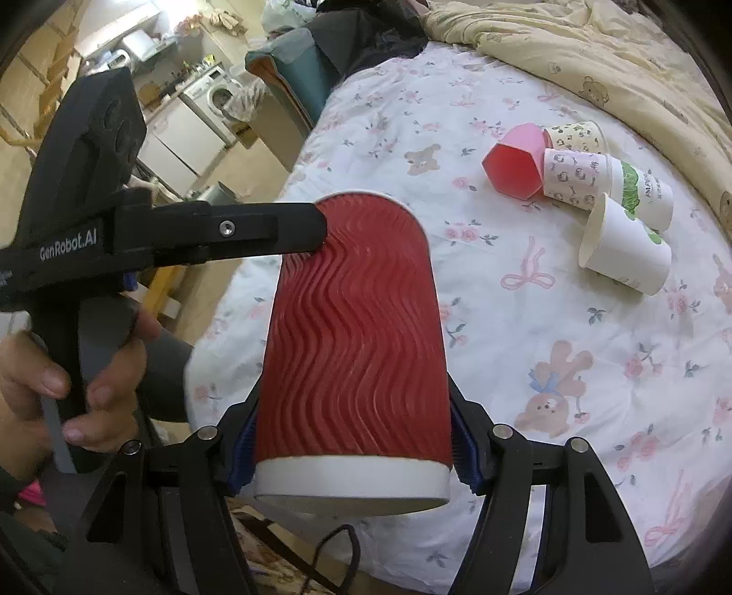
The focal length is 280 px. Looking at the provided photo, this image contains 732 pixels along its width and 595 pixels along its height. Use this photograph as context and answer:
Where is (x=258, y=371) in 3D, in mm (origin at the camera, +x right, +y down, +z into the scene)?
(-97, 68, 270)

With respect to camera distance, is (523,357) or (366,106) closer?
(523,357)

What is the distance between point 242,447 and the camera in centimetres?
7.3

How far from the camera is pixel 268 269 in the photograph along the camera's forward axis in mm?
337

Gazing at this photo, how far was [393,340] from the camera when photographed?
0.259 ft

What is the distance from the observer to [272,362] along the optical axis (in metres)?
0.08

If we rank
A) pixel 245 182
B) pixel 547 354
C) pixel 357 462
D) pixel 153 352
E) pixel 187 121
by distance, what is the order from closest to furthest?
pixel 357 462
pixel 547 354
pixel 153 352
pixel 245 182
pixel 187 121

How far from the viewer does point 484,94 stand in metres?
0.35

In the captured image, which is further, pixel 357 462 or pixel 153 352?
pixel 153 352

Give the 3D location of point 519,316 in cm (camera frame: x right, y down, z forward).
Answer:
(13.7, 1.0, 20.6)

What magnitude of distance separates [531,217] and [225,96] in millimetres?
3040

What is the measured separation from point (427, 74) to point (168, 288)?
4.788 ft

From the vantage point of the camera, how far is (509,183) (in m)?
0.24

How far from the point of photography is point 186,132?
184.6 cm

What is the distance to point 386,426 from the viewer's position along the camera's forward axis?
6.7 cm

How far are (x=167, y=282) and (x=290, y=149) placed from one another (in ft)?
3.08

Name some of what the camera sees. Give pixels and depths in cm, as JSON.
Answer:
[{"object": "red ripple-walled paper cup", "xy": [352, 330], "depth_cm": 7.9}]

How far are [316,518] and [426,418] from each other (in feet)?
0.62
